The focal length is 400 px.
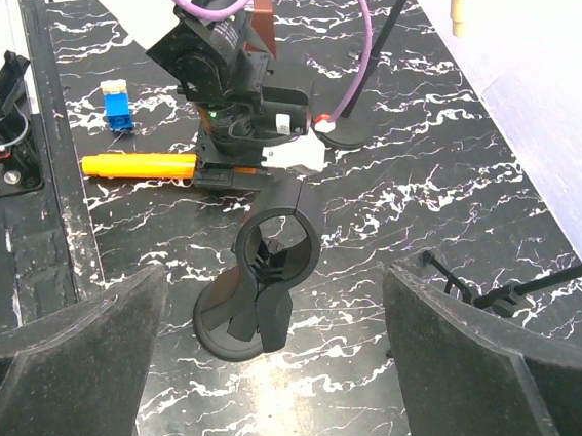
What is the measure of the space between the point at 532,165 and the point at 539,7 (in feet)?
0.817

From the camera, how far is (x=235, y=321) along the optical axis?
0.235 meters

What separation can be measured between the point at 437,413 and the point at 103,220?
523mm

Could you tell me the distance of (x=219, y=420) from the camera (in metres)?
0.466

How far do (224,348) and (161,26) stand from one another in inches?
14.27

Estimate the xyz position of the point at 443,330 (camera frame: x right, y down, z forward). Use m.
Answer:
(0.036, 0.027, 0.096)

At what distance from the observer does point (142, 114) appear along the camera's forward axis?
609 mm

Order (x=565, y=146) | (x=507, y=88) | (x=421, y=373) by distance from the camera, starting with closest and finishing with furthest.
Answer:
1. (x=421, y=373)
2. (x=565, y=146)
3. (x=507, y=88)

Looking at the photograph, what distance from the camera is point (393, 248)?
0.604 meters

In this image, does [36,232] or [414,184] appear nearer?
[36,232]

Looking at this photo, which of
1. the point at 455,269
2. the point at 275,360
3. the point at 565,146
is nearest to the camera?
the point at 275,360

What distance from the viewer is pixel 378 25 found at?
794 millimetres

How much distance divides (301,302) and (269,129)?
0.247 metres

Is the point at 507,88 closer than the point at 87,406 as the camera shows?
No

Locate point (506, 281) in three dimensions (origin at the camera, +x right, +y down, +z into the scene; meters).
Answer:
(0.329, 0.097, 0.621)

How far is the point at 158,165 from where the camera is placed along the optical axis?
1.797 feet

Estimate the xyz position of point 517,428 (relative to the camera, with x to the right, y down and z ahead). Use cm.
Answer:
(3.8, 3.5, 6.7)

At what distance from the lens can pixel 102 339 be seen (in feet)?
0.308

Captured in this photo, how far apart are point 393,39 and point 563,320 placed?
0.571 m

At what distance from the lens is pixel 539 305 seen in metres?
0.615

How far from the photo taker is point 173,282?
0.520 metres

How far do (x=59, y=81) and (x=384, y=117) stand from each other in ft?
1.738

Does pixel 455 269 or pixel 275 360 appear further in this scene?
pixel 455 269
